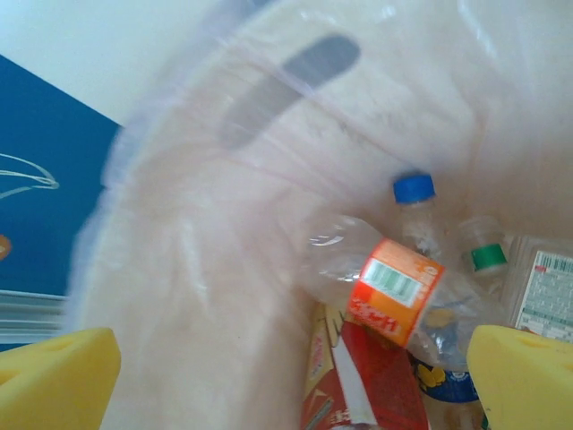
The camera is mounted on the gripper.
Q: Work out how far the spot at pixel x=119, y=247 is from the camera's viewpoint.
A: 15.6 cm.
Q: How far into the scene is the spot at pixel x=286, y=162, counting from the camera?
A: 22.0 cm.
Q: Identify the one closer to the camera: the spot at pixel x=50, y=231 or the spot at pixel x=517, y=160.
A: The spot at pixel x=517, y=160.
